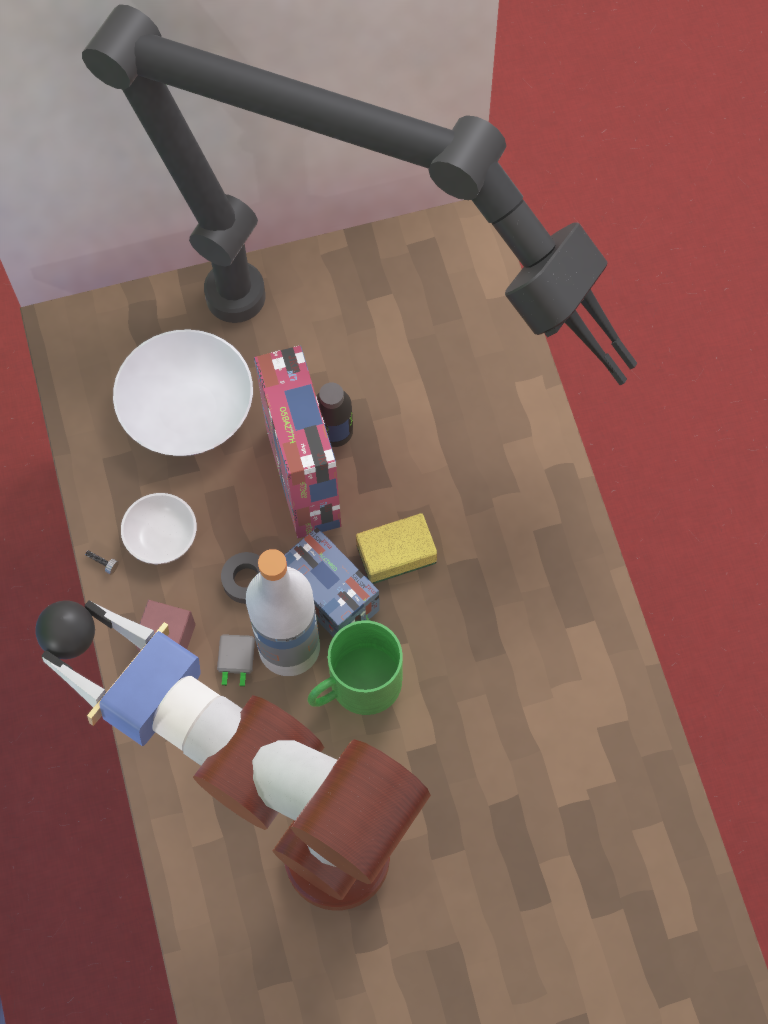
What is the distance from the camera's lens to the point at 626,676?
2048 mm

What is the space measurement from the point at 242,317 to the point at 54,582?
77.8 cm

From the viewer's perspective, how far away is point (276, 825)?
1.984m

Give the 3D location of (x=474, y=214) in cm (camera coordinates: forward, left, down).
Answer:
(229.4, -12.4, -40.7)

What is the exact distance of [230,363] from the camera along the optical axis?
7.136 feet

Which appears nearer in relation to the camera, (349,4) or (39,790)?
(349,4)

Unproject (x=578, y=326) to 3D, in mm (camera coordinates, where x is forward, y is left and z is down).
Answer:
(1842, -214, -204)

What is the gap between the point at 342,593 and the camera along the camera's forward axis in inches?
79.15

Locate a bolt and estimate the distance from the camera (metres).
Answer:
(107, 564), 2.088 metres

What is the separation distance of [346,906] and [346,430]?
595 mm

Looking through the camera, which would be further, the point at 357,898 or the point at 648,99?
the point at 648,99

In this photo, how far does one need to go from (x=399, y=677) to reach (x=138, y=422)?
491 millimetres

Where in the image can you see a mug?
(362,669)

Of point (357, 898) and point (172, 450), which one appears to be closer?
point (357, 898)

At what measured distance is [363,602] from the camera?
6.581 ft

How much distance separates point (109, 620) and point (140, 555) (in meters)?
0.323

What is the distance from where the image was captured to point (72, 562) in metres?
2.810

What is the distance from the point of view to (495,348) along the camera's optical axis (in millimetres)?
2217

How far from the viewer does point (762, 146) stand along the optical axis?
310.5 centimetres
